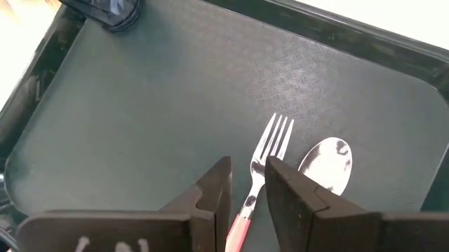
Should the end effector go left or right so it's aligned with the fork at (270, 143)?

right

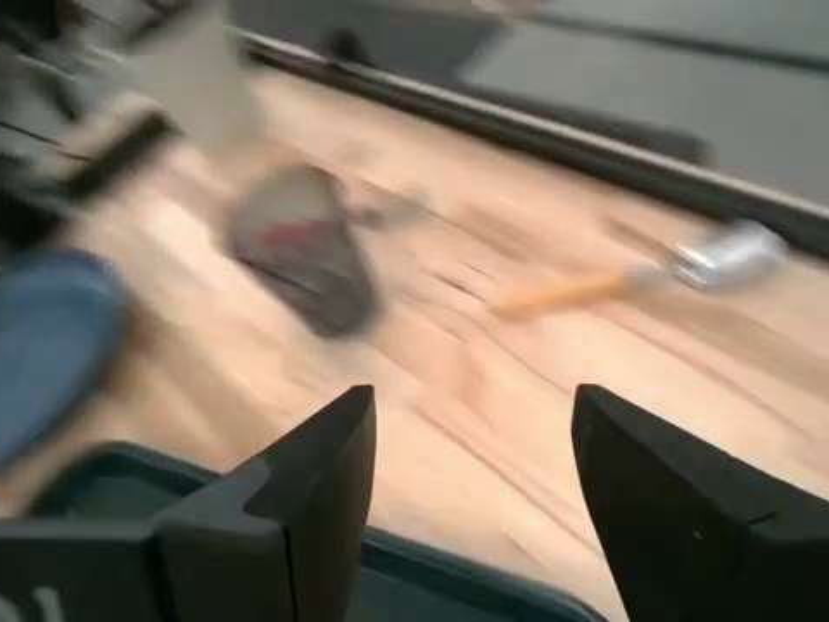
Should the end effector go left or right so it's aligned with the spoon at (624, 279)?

right

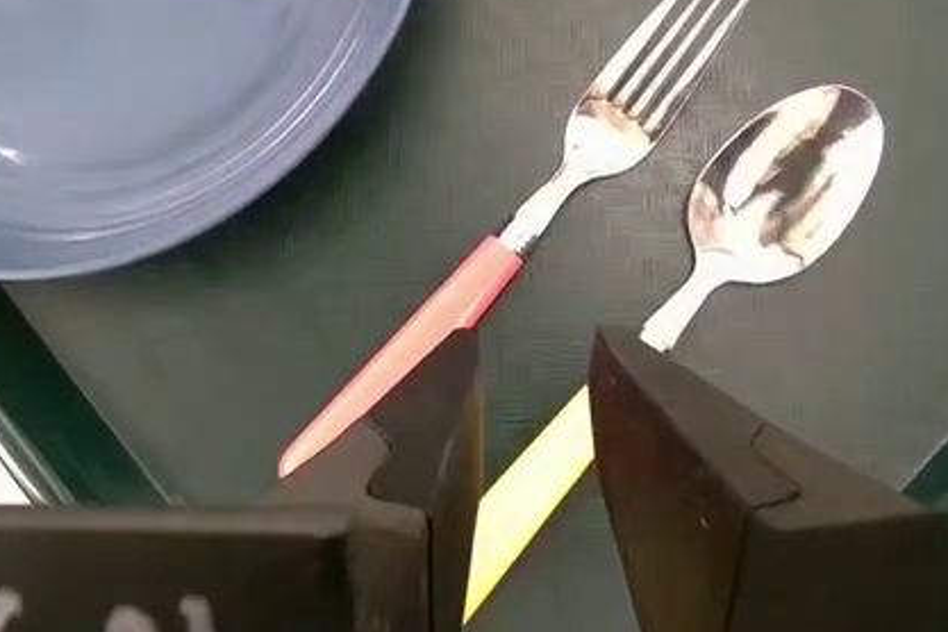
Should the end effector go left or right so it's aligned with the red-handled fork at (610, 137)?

right

